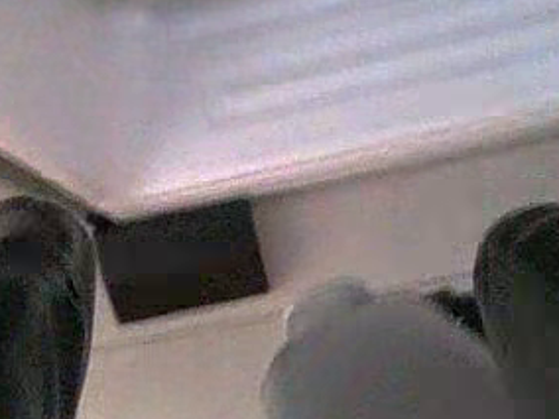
Find the distance between the point at <461, 103> and the camera. Answer: About 52.5 cm
Under 20 cm from the camera, the point at <115, 20>? Yes or no? Answer: No
How far does the camera sit from the point at <207, 266>? Answer: About 56.0 cm
